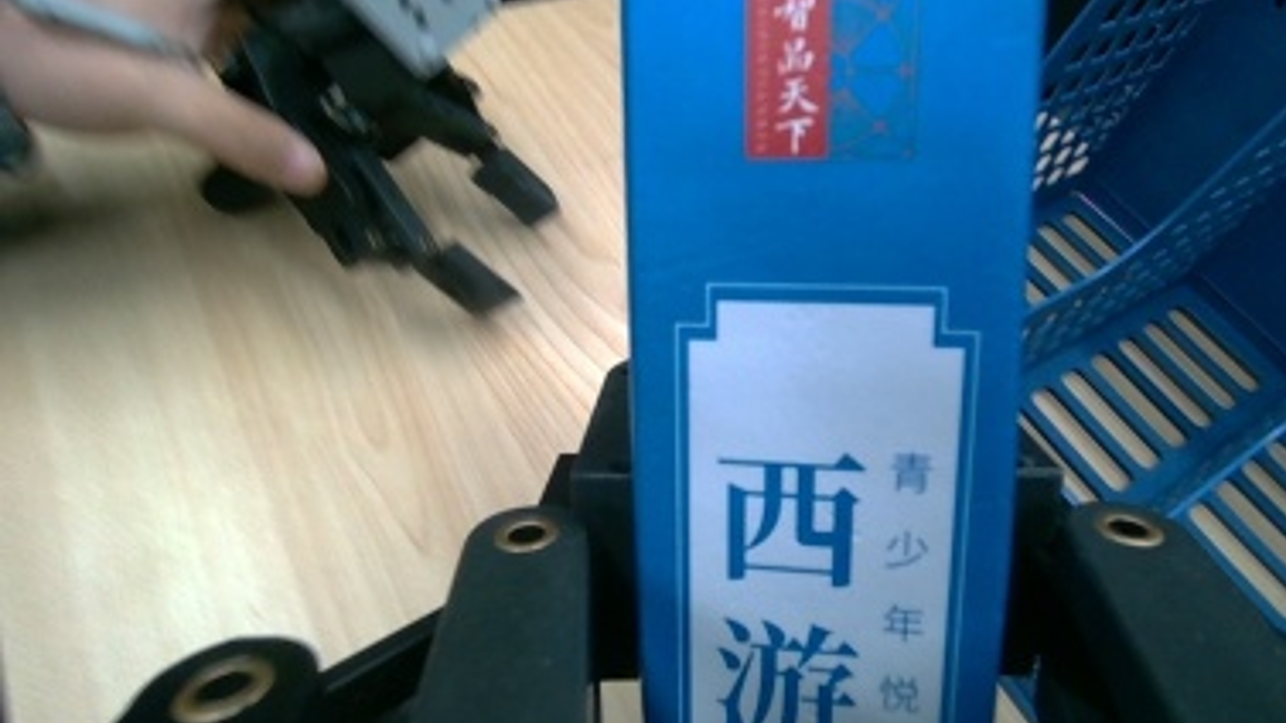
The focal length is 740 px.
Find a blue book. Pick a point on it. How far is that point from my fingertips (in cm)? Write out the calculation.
Where the fingertips would meet: pixel (780, 397), depth ≈ 11.2 cm
Blue book: pixel (834, 339), depth ≈ 6.5 cm
Forward = object depth - fingertip depth = 6.5 - 11.2 = -4.7 cm
Right of the fingertips ≈ 0.1 cm
Down from the fingertips ≈ -0.8 cm
Straight-line distance = √(forward² + right² + down²) = √((-4.7)² + 0.1² + (-0.8)²) = 4.8 cm
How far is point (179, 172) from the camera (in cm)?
36.4
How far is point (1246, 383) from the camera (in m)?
0.39
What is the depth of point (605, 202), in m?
0.40
